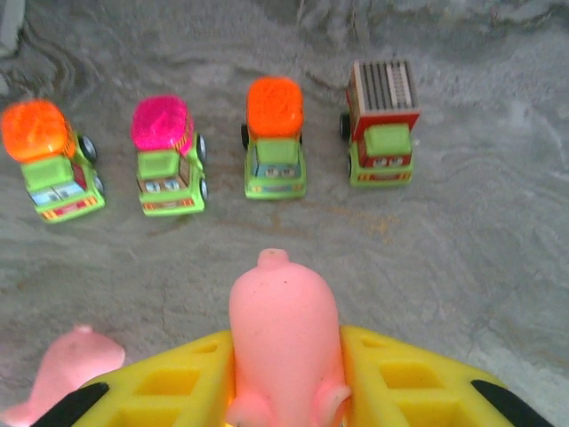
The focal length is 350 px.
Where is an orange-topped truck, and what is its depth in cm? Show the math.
Pixel: (56, 156)
Edges: (26, 100), (83, 213)
Size in pixels = √((83 - 26)² + (213 - 100)²) = 127 px
Actual size ≈ 5.7 cm
Distance from the camera = focal length · actual size / size in pixels = 350 · 5.7 / 127 = 15.7 cm
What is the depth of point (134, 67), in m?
0.205
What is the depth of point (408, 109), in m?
0.146
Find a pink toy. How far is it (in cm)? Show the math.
Pixel: (283, 311)
Edges: (233, 338), (339, 338)
Size in pixels = 339 - 233 = 106 px
Actual size ≈ 2.4 cm
Distance from the camera = focal length · actual size / size in pixels = 350 · 2.4 / 106 = 7.9 cm
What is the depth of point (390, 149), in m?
0.150
